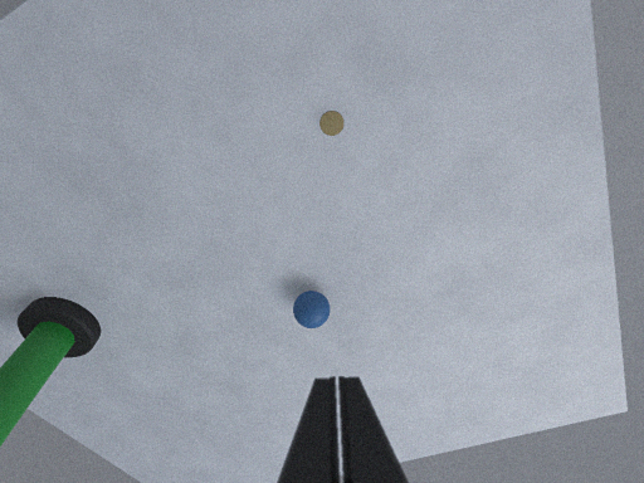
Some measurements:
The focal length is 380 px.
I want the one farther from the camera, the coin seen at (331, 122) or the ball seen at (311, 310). the ball
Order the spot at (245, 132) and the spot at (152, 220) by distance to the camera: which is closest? the spot at (245, 132)
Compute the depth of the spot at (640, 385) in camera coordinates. 201.4 centimeters
